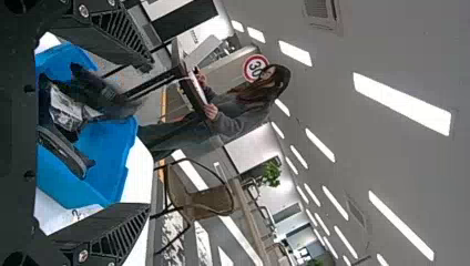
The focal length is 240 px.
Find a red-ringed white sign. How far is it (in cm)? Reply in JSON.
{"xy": [256, 62], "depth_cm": 392.9}
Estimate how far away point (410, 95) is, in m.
2.32
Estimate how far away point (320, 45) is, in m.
3.61
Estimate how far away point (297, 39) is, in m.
4.25
